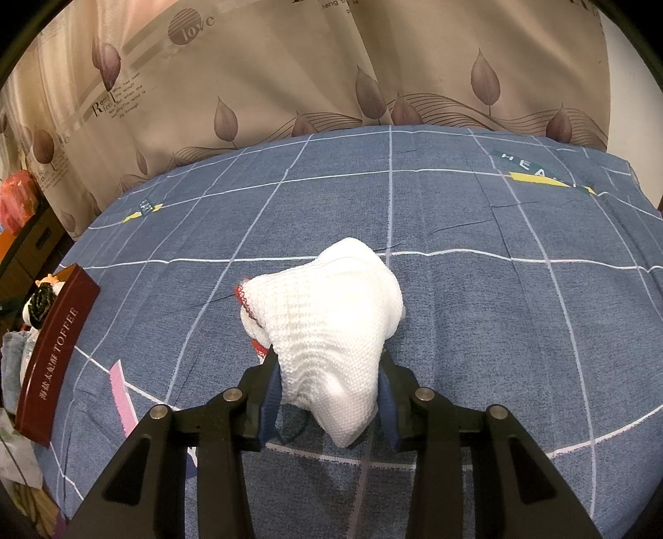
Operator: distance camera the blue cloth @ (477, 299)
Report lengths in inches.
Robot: roughly 5.1 in
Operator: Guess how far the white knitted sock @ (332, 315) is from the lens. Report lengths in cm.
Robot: roughly 9.7 cm
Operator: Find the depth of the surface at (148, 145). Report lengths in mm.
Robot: roughly 395 mm
